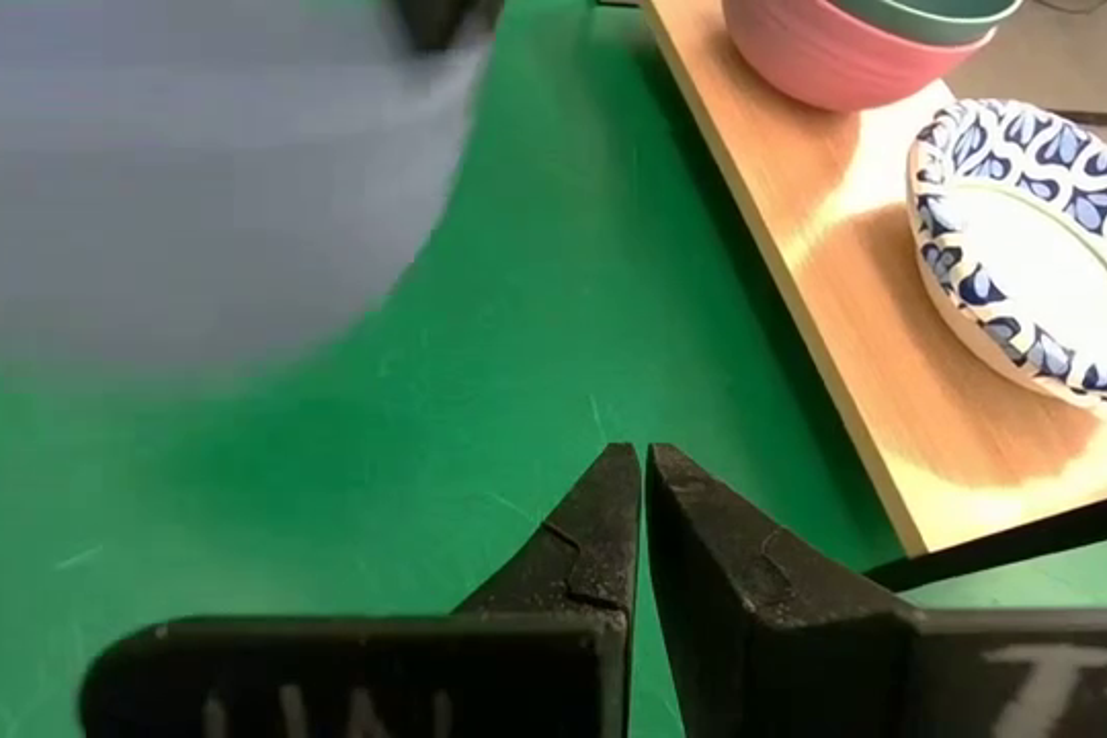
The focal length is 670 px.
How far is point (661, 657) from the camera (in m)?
0.25
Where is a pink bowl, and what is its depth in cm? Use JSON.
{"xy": [843, 64], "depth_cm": 31.0}
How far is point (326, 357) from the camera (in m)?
0.28
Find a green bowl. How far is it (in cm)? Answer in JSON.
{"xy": [956, 29], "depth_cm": 29.2}
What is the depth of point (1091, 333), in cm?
32.5
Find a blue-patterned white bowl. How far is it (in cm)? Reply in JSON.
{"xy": [1083, 288], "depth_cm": 34.3}
